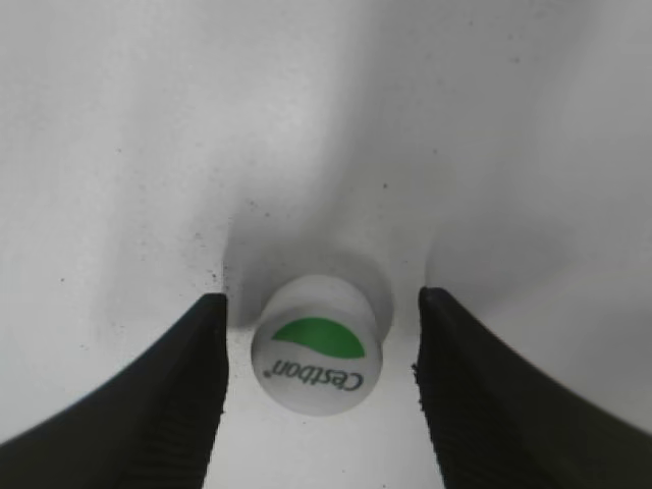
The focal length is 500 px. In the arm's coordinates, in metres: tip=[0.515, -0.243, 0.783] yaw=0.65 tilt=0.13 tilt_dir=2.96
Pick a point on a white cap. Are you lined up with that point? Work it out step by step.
White cap: at (317, 357)
Going straight down, the gripper lands at: (323, 330)
Offset right in the image ≈ -0.001 m
Offset up in the image ≈ -0.002 m
Image right, in the arm's axes = (cos(yaw), sin(yaw)) = (cos(0.65), sin(0.65)) = (0.796, 0.605)
Image up, in the arm's axes = (-sin(yaw), cos(yaw)) = (-0.605, 0.796)
Move = offset right × image right + offset up × image up = -0.001 × (0.796, 0.605) + (-0.002) × (-0.605, 0.796) = (0.000, -0.002) m
Goal = tip + move = (0.515, -0.243) + (0.000, -0.002) = (0.515, -0.245) m
Distance to move = √(0.000² + (-0.002)²) = 0.002 m
Lined up (within 0.02 m)? 0.002 < 0.02, so yes
